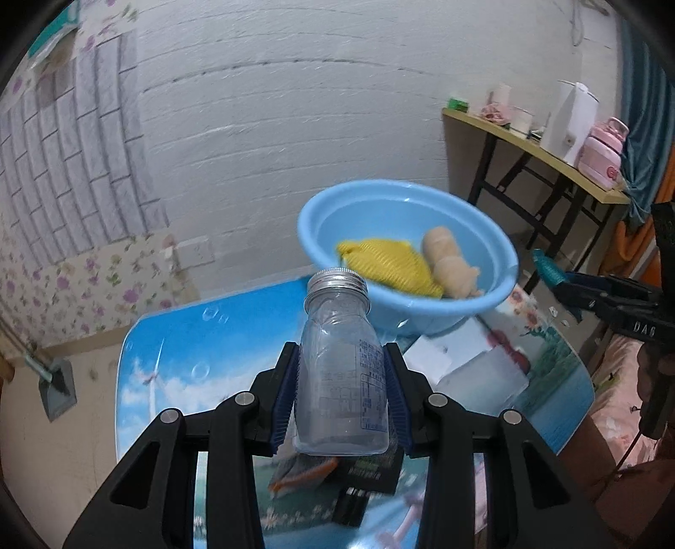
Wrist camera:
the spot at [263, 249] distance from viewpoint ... 817 millimeters.
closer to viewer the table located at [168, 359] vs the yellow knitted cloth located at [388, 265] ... The yellow knitted cloth.
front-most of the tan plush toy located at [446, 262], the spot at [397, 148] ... The tan plush toy located at [446, 262].
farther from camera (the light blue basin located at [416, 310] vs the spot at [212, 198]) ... The spot at [212, 198].
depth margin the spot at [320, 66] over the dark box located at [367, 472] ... 325 millimeters.
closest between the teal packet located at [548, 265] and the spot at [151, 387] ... The teal packet located at [548, 265].
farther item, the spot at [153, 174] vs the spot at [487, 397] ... The spot at [153, 174].
